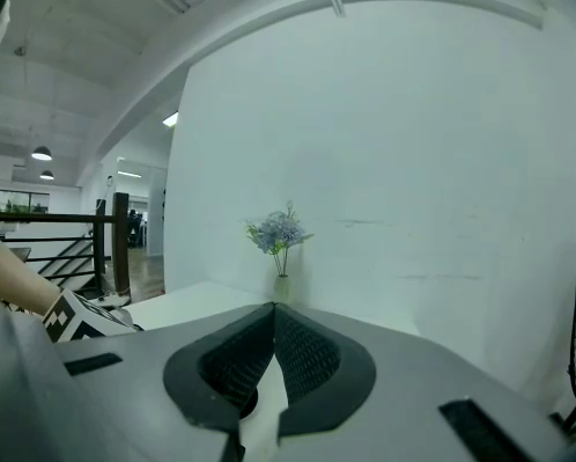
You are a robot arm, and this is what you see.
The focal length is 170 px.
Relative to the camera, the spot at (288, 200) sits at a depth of 590 mm.
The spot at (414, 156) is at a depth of 430 mm.
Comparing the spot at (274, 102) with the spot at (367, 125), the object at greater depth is the spot at (274, 102).
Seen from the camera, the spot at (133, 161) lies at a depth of 3229 mm.
